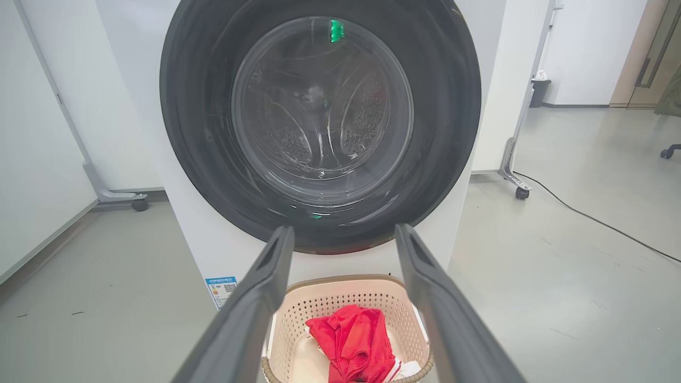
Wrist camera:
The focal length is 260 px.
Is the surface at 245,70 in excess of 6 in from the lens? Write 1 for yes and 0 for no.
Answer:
1
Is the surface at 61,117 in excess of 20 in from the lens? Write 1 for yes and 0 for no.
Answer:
1
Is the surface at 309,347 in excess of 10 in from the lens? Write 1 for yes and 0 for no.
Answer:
1
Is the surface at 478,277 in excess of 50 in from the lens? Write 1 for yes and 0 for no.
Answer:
0
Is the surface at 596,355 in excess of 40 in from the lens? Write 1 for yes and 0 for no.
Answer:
0
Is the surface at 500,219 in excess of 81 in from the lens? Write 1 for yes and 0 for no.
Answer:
0
